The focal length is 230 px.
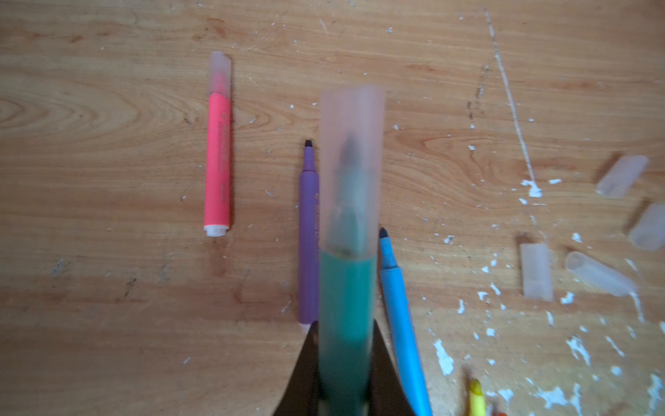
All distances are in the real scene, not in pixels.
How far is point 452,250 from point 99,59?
0.317m

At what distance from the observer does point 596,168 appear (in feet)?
0.641

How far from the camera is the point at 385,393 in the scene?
0.064m

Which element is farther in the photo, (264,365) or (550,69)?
(550,69)

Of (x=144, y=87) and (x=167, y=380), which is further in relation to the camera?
(x=144, y=87)

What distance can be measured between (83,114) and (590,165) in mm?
412

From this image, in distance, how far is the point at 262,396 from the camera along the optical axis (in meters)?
0.145

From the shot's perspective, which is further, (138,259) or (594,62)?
(594,62)

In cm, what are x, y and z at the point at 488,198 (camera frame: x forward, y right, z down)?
(18.4, 11.9, -0.1)

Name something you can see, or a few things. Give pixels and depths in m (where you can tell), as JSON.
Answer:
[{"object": "purple pen", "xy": [308, 234], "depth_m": 0.159}, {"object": "green pen", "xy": [347, 295]}, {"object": "pink pen", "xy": [217, 162], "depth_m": 0.165}, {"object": "translucent cap", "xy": [352, 144]}, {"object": "blue pen", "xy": [399, 316], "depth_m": 0.149}]

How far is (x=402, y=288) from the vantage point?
153 millimetres

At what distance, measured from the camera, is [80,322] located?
149mm

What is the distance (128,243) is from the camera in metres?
0.161

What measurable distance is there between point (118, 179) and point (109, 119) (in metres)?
0.048

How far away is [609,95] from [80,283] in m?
0.447

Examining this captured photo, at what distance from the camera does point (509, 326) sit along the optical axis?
0.534ft

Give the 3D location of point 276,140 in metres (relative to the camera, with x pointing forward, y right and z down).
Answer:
(0.185, -0.048, -0.044)

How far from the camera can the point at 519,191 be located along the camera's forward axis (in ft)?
0.612
